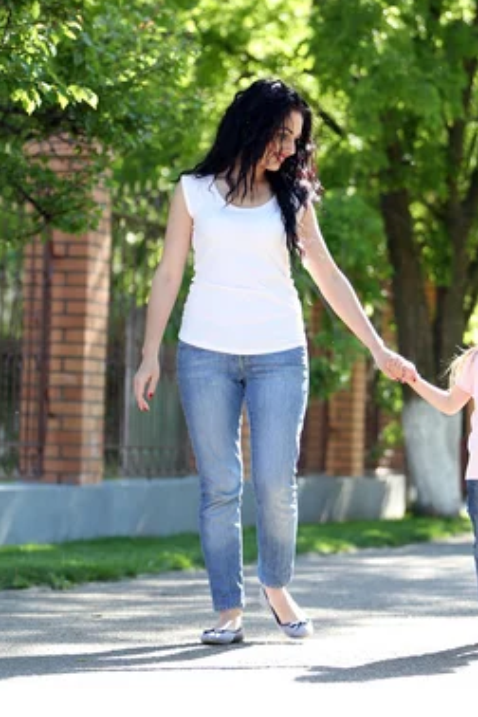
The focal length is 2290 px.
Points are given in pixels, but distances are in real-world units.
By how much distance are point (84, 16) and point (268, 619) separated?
309 centimetres

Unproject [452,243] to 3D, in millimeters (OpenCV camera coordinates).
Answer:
(2124, -1142, 22761)

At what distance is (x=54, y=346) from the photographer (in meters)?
16.3

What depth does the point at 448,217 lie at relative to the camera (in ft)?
74.9

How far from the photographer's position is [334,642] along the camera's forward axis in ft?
28.3

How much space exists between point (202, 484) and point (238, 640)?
59cm

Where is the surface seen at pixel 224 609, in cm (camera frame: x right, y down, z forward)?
(-5, 92, 839)

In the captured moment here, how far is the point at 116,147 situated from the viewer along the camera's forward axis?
11.5m

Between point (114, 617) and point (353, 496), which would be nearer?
point (114, 617)

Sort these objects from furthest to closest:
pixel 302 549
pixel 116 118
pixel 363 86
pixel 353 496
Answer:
pixel 353 496 > pixel 363 86 > pixel 302 549 > pixel 116 118

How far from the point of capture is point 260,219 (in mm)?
8289

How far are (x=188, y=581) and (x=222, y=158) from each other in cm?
464

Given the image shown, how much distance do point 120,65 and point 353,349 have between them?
9535 mm

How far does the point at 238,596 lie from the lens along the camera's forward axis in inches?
330

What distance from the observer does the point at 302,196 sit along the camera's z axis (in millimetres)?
8433

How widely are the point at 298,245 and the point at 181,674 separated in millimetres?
1821

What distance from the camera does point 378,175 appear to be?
21.9 meters

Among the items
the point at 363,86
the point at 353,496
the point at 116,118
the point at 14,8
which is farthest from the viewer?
the point at 353,496

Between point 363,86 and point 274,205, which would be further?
point 363,86

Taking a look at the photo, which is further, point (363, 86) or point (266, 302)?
point (363, 86)

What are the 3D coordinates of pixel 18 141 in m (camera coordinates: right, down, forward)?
(-1.17, -1.15, 12.13)

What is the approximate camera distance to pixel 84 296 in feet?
53.5

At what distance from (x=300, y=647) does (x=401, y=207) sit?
14.5 meters
